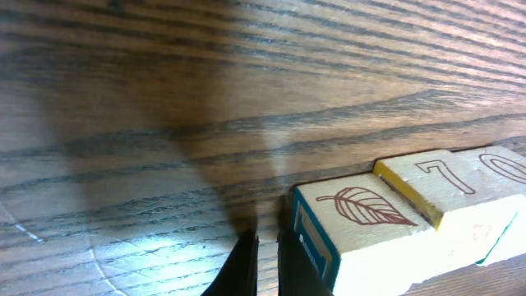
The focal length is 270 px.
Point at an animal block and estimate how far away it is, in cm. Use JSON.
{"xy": [496, 160], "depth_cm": 9.7}
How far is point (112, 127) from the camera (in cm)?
6.2
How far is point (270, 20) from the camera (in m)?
0.061
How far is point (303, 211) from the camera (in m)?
0.083
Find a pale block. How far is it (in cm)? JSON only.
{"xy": [367, 238], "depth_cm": 6.8}
